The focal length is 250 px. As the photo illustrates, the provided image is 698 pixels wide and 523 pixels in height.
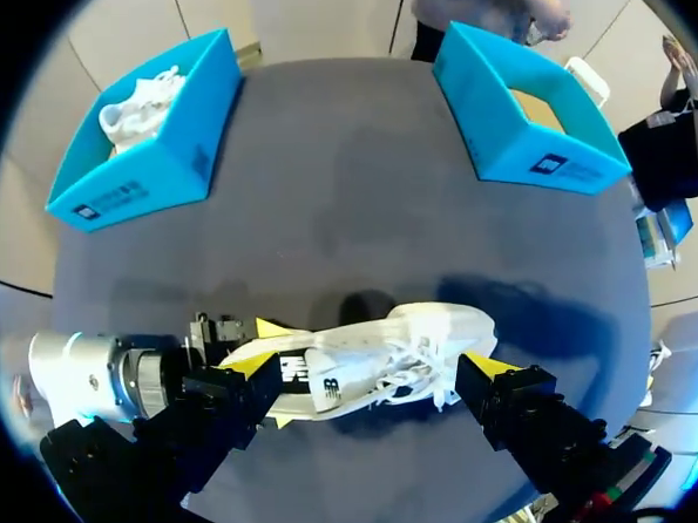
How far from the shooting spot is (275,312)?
0.281m

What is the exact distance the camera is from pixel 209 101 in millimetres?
271

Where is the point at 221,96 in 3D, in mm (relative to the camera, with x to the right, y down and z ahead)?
(-222, -274, 305)

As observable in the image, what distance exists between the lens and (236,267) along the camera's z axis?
0.291 m

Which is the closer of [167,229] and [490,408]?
[490,408]

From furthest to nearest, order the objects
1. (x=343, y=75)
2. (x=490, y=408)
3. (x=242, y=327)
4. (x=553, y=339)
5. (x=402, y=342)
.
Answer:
(x=343, y=75) → (x=553, y=339) → (x=242, y=327) → (x=402, y=342) → (x=490, y=408)

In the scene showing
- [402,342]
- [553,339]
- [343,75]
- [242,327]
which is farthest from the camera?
[343,75]

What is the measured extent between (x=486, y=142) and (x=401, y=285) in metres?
0.244

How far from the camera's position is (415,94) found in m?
0.372

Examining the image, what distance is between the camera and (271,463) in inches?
9.18

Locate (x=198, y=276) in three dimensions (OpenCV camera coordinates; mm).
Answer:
(-202, 18, 287)

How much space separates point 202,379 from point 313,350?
118 mm

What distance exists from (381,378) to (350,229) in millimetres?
183

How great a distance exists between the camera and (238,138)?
33.7 centimetres

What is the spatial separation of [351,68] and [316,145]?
22.8cm

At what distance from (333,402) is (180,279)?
26.4 cm

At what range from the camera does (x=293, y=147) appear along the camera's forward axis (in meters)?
0.333

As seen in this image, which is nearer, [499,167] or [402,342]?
[402,342]

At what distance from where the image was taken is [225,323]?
222mm

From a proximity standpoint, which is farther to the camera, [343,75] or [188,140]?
[343,75]

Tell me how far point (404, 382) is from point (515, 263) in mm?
251

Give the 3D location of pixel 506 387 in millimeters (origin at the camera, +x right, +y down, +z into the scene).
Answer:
(54, 44, 65)

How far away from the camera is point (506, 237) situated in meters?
0.311
